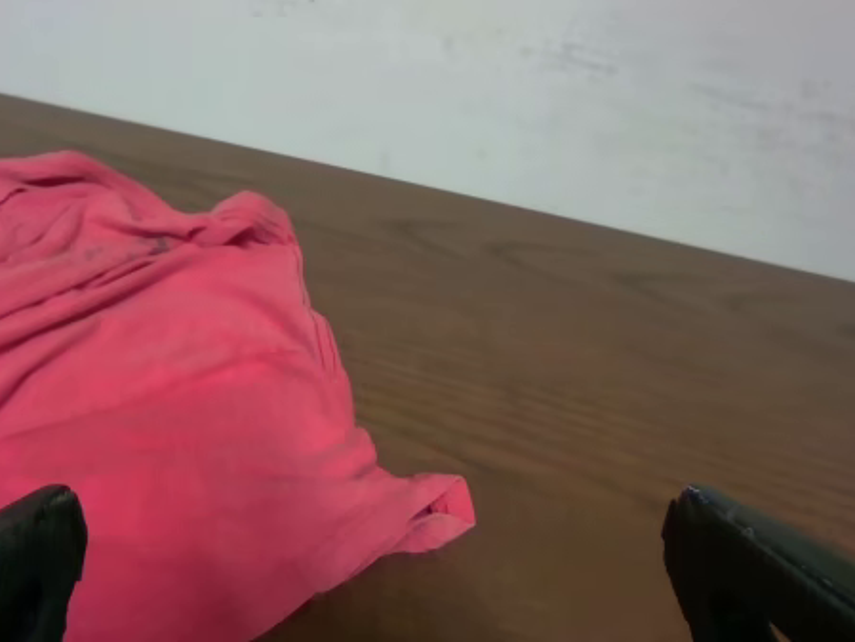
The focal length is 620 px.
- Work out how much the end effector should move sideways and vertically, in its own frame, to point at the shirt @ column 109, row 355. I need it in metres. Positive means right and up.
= (-0.148, -0.103)
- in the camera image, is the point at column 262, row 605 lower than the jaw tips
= yes
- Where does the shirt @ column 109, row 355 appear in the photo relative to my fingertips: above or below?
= above
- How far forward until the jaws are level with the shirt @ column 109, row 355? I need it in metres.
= 0.219
